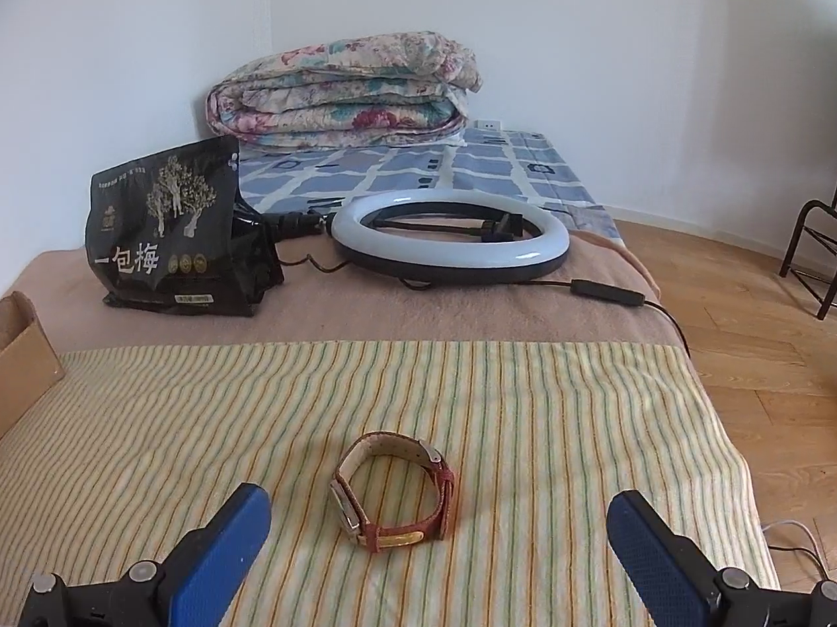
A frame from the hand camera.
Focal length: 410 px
From the camera, how far is the watch at (374, 538)?
[1] 162 mm [2] 106 mm
Answer:
1
What distance is the black snack bag at (176, 239) from the camera at?
[1] 296 mm [2] 478 mm [3] 184 mm [4] 771 mm
Answer:
1
the watch at (374, 538), width
[1] 88 mm [2] 56 mm [3] 35 mm [4] 22 mm
Answer:
2
I want to know how far the black snack bag at (176, 239) is from the watch at (374, 538).
[1] 476 mm [2] 308 mm
Answer:
2
